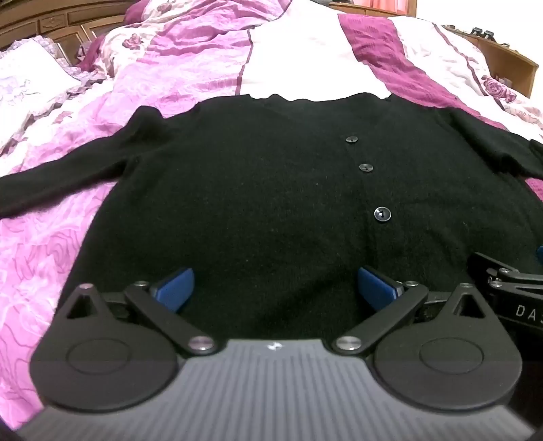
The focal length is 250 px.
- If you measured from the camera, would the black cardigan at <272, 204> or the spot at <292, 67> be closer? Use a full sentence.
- Comparing the black cardigan at <272, 204> and the spot at <292, 67>, the smaller distance from the camera belongs to the black cardigan at <272, 204>.
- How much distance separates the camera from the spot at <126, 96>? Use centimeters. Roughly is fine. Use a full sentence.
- From the viewpoint of this photo, the spot at <126, 96> is 42 cm away.
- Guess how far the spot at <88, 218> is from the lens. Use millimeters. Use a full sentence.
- The range from the camera to the spot at <88, 218> is 175 mm.
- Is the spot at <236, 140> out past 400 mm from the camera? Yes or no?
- no
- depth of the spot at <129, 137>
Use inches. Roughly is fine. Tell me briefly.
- The spot at <129, 137> is at a depth of 11 in.
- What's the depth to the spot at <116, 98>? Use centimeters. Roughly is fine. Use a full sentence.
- The spot at <116, 98> appears at a camera distance of 41 cm.
